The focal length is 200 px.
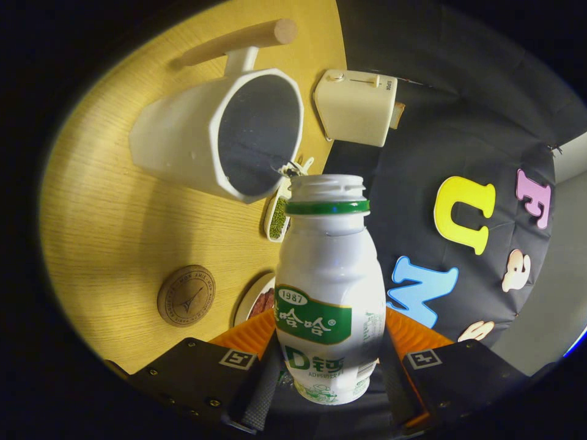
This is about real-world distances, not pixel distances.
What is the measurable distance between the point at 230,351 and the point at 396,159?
812mm

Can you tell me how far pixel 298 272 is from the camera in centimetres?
8.2

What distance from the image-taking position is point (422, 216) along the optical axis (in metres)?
0.635

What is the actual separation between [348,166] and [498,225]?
2.446ft

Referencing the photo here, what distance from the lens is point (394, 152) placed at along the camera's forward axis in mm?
677

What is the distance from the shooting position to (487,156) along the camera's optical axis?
55.4cm

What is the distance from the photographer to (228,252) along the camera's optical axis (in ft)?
1.035

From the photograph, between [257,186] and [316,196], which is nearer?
[316,196]

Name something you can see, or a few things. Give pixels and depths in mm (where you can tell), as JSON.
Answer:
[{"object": "small white bottle", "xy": [329, 287], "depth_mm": 76}, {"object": "wooden handle", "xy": [237, 43]}, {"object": "cream toaster", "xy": [356, 107], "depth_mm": 343}, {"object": "round cork coaster", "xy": [186, 296], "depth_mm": 221}, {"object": "wooden table", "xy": [115, 226]}, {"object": "white faceted cup", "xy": [219, 132]}]

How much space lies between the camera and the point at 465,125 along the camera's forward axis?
58.6cm

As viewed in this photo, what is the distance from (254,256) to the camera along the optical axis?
41.1 cm

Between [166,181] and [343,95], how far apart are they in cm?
36.3

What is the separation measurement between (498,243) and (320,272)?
98.6cm

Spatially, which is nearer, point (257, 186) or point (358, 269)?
point (358, 269)

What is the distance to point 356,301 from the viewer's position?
2.96 inches

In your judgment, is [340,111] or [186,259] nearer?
[186,259]

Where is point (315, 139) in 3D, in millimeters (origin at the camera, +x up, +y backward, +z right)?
(259, -516, 53)

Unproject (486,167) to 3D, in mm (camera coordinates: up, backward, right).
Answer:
(296, -557, 843)
